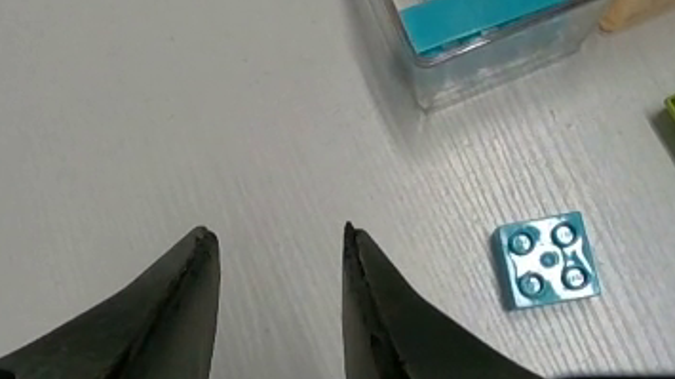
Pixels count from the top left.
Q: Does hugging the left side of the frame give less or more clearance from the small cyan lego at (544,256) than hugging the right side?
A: more
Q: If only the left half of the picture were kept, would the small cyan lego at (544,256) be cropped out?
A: yes
